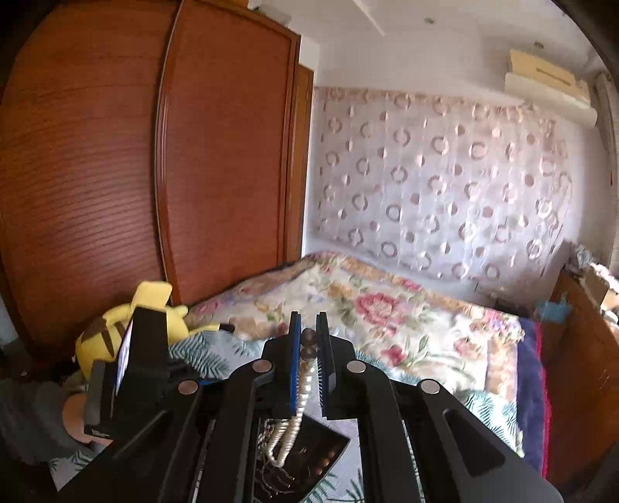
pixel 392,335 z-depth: 88.7 centimetres
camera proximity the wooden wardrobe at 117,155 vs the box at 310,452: The box
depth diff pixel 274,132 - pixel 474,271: -49.3 centimetres
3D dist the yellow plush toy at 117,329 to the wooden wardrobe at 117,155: 58.0 centimetres
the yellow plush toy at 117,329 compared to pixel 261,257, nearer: The yellow plush toy at 117,329
